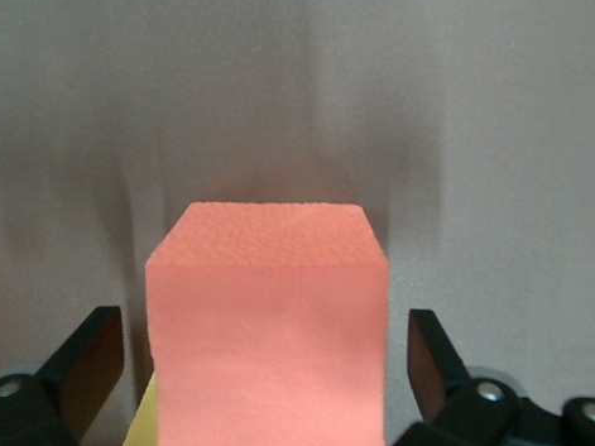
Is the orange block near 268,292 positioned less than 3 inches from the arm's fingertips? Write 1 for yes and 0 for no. 1
